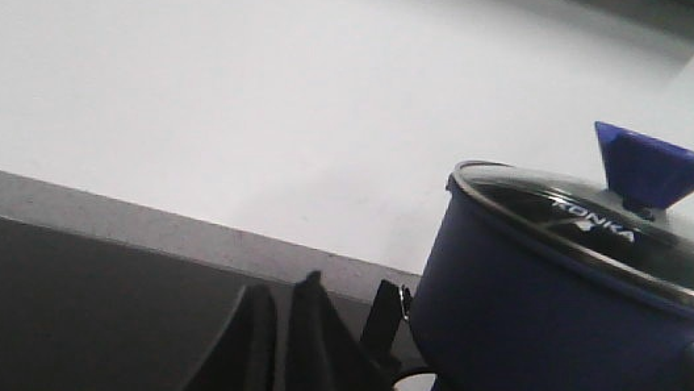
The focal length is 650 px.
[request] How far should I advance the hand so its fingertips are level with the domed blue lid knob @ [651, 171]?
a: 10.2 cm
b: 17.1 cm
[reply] b
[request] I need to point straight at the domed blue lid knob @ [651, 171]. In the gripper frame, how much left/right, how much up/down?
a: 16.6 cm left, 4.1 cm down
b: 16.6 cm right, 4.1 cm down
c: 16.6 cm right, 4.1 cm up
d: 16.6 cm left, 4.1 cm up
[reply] b
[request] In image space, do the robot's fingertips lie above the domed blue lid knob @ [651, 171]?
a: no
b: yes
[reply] a
